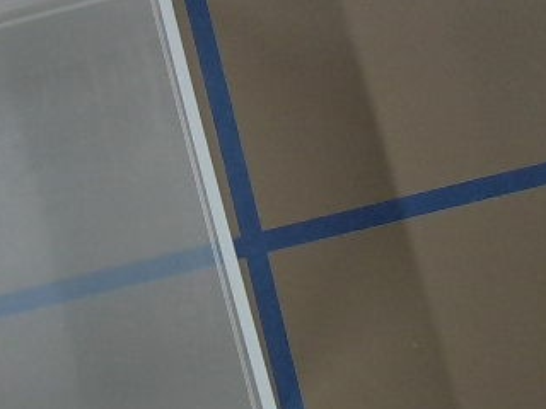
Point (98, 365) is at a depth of 0.356 m.
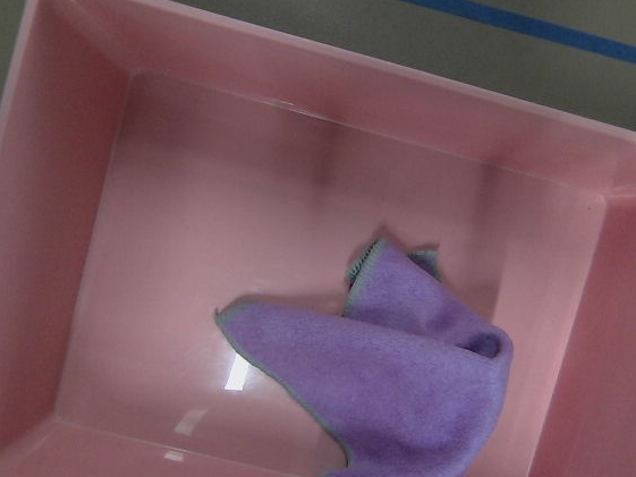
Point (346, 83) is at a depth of 0.246 m.
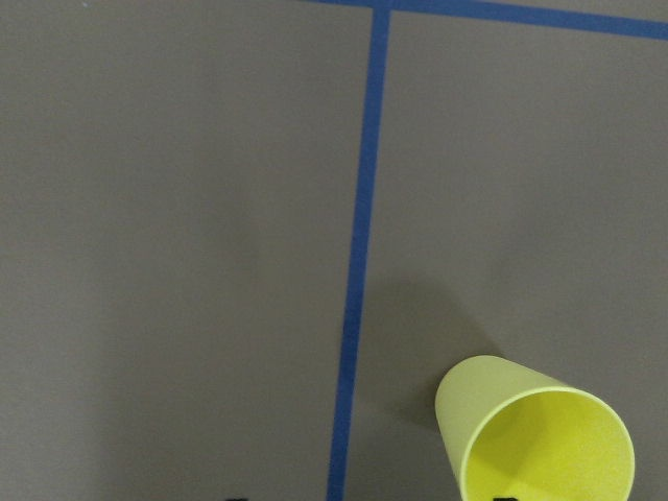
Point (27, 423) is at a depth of 0.272 m.
